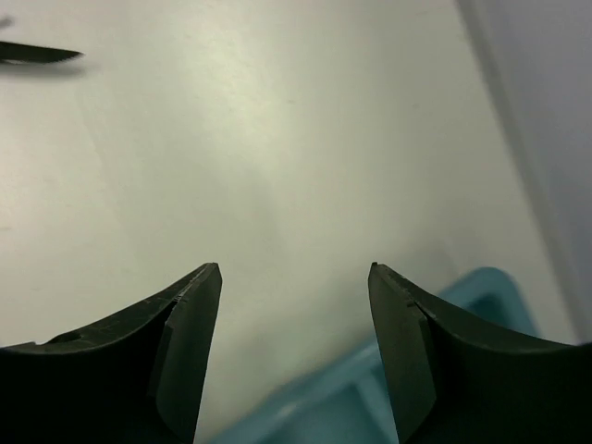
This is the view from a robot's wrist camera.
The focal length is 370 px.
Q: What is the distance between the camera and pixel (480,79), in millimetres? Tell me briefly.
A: The distance between the lens and pixel (480,79) is 405 mm.
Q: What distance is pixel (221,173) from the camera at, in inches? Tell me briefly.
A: From the lens, pixel (221,173) is about 13.0 in away.
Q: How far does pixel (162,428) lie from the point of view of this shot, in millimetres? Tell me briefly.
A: From the lens, pixel (162,428) is about 87 mm away.
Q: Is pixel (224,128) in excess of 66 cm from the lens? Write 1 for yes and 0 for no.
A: 0
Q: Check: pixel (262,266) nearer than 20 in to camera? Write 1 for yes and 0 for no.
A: 1
